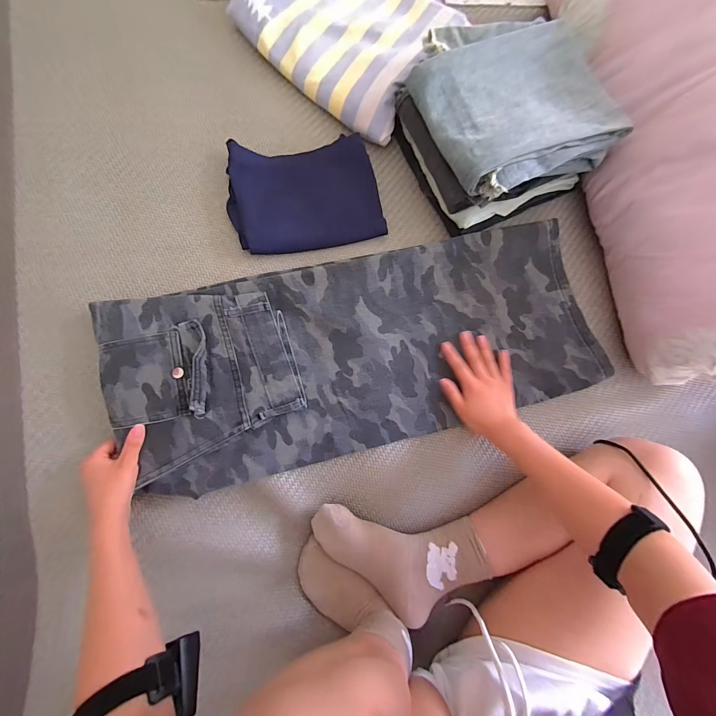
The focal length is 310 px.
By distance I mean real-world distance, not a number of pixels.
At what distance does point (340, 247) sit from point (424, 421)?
317 mm

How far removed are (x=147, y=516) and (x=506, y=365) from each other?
1.864 ft

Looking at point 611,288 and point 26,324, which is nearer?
point 26,324

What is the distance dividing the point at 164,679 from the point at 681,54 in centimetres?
94.5

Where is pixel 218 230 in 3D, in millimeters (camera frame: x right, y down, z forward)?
(-224, -205, 506)

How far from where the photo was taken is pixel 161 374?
0.435m

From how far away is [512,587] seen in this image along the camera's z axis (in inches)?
18.45

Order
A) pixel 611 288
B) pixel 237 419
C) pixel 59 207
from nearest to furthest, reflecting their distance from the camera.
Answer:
pixel 237 419
pixel 59 207
pixel 611 288

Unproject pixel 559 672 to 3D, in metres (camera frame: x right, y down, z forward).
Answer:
(0.243, 0.379, 0.379)

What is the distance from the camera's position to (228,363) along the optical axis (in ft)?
1.503

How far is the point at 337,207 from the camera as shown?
19.47 inches

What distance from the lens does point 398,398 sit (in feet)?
1.605

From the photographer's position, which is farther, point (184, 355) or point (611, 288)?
point (611, 288)

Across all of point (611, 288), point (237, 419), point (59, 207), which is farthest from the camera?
point (611, 288)

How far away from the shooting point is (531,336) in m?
0.524

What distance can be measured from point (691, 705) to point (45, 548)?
65.5 centimetres

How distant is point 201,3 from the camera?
555mm

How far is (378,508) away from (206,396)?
30.5 cm

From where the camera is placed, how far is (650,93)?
1.440 ft

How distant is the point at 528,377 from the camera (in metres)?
0.511

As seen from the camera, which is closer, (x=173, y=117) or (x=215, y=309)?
(x=215, y=309)

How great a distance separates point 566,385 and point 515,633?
0.369 meters

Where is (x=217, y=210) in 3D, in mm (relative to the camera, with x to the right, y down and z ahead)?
(-227, -238, 508)
